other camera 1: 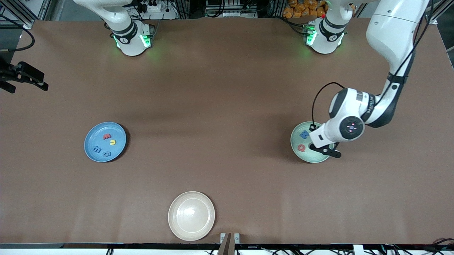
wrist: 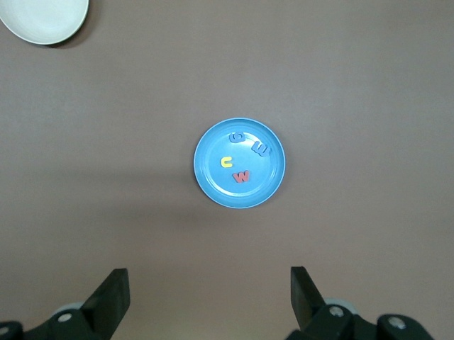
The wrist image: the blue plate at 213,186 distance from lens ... 612 mm
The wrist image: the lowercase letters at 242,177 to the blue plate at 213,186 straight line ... 67 mm
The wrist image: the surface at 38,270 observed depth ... 653 mm
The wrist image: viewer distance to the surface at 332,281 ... 641 mm
